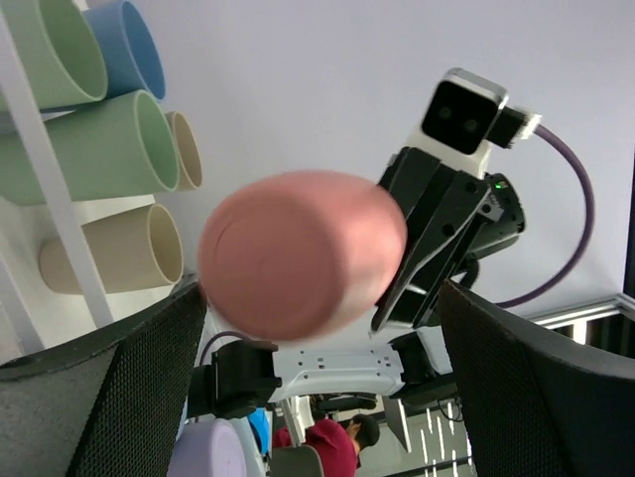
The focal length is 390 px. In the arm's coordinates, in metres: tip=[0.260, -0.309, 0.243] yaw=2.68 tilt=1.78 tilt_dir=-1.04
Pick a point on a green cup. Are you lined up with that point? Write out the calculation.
Green cup: pixel (115, 148)
Where the gripper would land if it went straight down: (318, 289)
Error right in the picture ≈ -0.143 m
Error up in the picture ≈ 0.133 m
Picture right, in the arm's axes = (cos(yaw), sin(yaw)) = (cos(2.68), sin(2.68)) = (-0.895, 0.445)
Picture up, in the arm's axes = (-sin(yaw), cos(yaw)) = (-0.445, -0.895)
Move = error right * picture right + error up * picture up = -0.143 * (-0.895, 0.445) + 0.133 * (-0.445, -0.895) = (0.069, -0.183) m
New position = tip + move = (0.260, -0.309) + (0.069, -0.183) = (0.329, -0.492) m
Distance to move = sqrt(0.069^2 + (-0.183)^2) = 0.196 m
Lined up (within 0.02 m)? 0.196 >= 0.02, so no
